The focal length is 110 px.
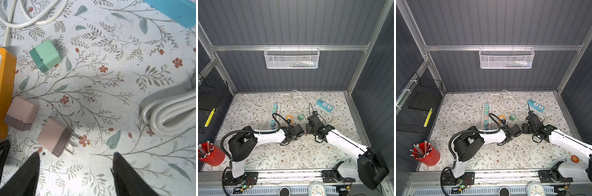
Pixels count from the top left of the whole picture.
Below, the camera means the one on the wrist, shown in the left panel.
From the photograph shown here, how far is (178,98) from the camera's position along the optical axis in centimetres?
18.8

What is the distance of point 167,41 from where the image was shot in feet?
0.764

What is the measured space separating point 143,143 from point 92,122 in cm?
8.8

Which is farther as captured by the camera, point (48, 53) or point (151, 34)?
point (151, 34)

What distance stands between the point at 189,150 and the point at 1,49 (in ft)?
1.173

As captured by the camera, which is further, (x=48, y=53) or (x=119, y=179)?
(x=48, y=53)

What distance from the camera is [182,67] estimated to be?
0.742 feet

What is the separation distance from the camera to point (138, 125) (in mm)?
203

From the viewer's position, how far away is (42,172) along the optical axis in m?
0.176

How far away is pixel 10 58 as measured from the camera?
186mm

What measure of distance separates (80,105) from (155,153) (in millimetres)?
142

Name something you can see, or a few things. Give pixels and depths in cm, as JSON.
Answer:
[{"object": "pink plastic cube plug", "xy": [54, 135], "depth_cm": 16.3}]

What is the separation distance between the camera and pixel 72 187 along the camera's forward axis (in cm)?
17.7

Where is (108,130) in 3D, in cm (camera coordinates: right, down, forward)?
(1.6, 5.3, 19.7)

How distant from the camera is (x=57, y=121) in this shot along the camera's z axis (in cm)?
16.9

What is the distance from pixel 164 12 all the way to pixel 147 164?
0.262 meters

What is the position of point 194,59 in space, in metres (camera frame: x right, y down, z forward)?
(0.165, -0.064, 0.230)

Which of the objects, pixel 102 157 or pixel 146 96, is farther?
pixel 146 96
